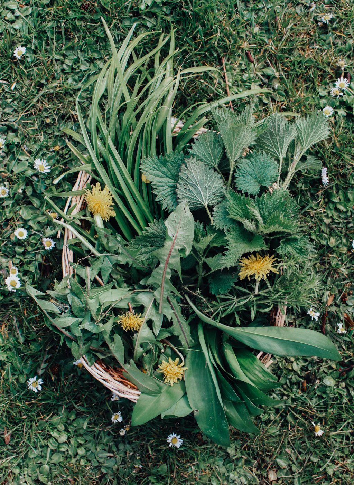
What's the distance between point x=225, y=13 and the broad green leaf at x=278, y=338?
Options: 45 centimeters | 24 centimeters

45 centimeters

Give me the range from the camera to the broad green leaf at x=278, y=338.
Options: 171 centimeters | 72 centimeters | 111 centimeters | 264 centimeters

72 centimeters

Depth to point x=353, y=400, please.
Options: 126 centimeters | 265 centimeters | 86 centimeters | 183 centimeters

86 centimeters

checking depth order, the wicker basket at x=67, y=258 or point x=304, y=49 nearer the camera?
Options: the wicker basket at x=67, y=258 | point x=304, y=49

the wicker basket at x=67, y=258

